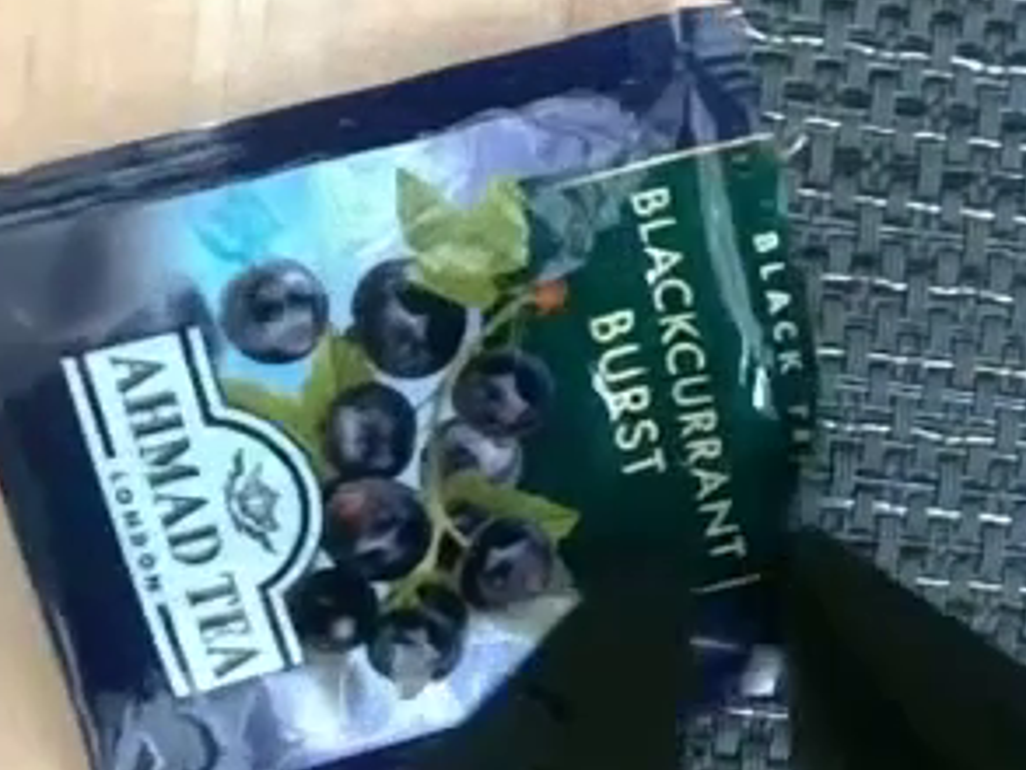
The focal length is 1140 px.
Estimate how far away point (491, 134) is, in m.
0.097
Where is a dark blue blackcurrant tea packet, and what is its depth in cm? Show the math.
Pixel: (383, 355)
Edge pixels: (14, 525), (799, 316)
Size in pixels = √((799 - 14)² + (525 - 316)²) = 812 px
Physical size ≈ 7.0 cm
Depth = focal length · physical size / size in pixels = 1140 · 7.0 / 812 = 9.8 cm
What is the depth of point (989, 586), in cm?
10.7
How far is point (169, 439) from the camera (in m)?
0.096
